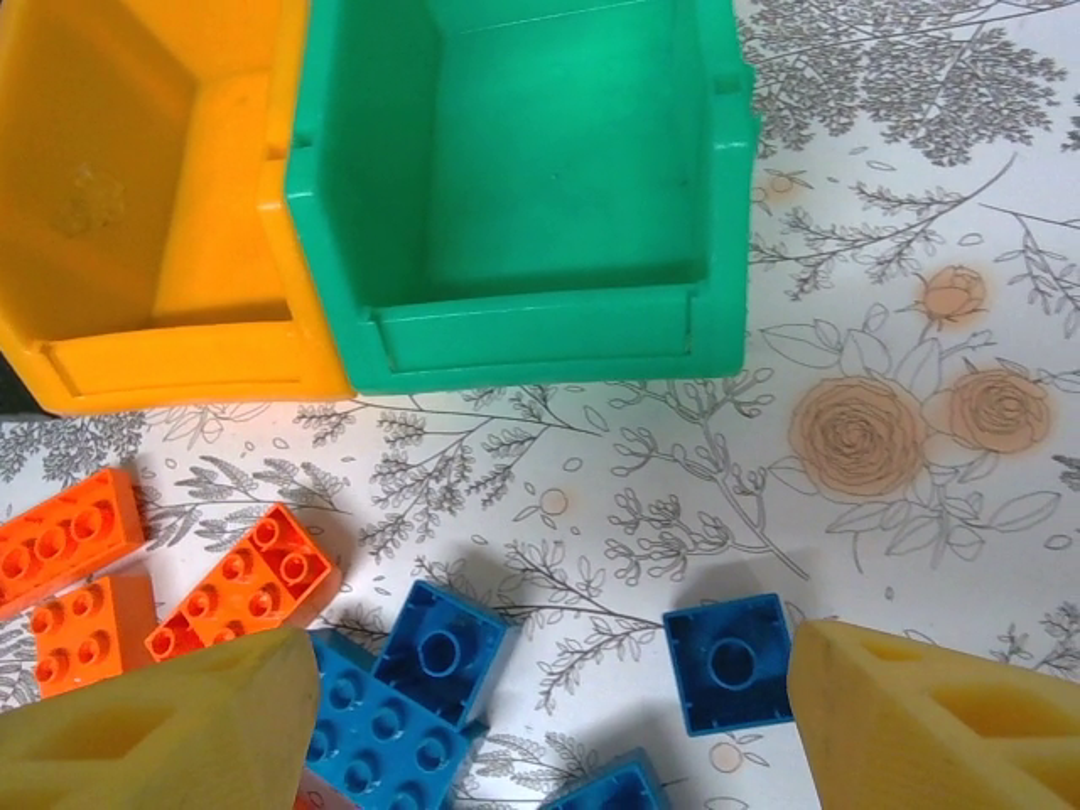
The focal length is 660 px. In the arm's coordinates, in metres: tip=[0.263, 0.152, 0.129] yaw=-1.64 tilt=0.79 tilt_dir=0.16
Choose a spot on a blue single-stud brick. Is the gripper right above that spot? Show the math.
Blue single-stud brick: at (729, 648)
Going straight down, the gripper lands at: (639, 638)
Gap right in the image ≈ 0.026 m
Gap up in the image ≈ -0.003 m
Image right, in the arm's axes = (cos(yaw), sin(yaw)) = (cos(-1.64), sin(-1.64)) = (-0.069, -0.998)
Image up, in the arm's axes = (-sin(yaw), cos(yaw)) = (0.998, -0.069)
Move = gap right · image right + gap up · image up = 0.026 · (-0.069, -0.998) + (-0.003) · (0.998, -0.069) = (-0.005, -0.026) m
New position = tip + move = (0.263, 0.152) + (-0.005, -0.026) = (0.258, 0.126) m
Length of the move = √((-0.005)² + (-0.026)²) = 0.026 m
Lined up (within 0.02 m)? 0.026 ≥ 0.02, so no
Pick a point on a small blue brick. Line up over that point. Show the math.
Small blue brick: at (380, 750)
Going straight down, the gripper lands at: (639, 638)
Gap right in the image ≈ -0.074 m
Gap up in the image ≈ -0.029 m
Image right, in the arm's axes = (cos(yaw), sin(yaw)) = (cos(-1.64), sin(-1.64)) = (-0.069, -0.998)
Image up, in the arm's axes = (-sin(yaw), cos(yaw)) = (0.998, -0.069)
Move = gap right · image right + gap up · image up = -0.074 · (-0.069, -0.998) + (-0.029) · (0.998, -0.069) = (-0.024, 0.076) m
New position = tip + move = (0.263, 0.152) + (-0.024, 0.076) = (0.239, 0.228) m
Length of the move = √((-0.024)² + 0.076²) = 0.080 m
Lined up already (within 0.02 m)? 0.080 ≥ 0.02, so no
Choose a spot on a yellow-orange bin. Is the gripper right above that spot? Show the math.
Yellow-orange bin: at (156, 282)
Going straight down, the gripper lands at: (639, 638)
Gap right in the image ≈ -0.190 m
Gap up in the image ≈ 0.143 m
Image right, in the arm's axes = (cos(yaw), sin(yaw)) = (cos(-1.64), sin(-1.64)) = (-0.069, -0.998)
Image up, in the arm's axes = (-sin(yaw), cos(yaw)) = (0.998, -0.069)
Move = gap right · image right + gap up · image up = -0.190 · (-0.069, -0.998) + 0.143 · (0.998, -0.069) = (0.156, 0.180) m
New position = tip + move = (0.263, 0.152) + (0.156, 0.180) = (0.419, 0.332) m
Length of the move = √(0.156² + 0.180²) = 0.238 m
Lined up (within 0.02 m)? 0.238 ≥ 0.02, so no
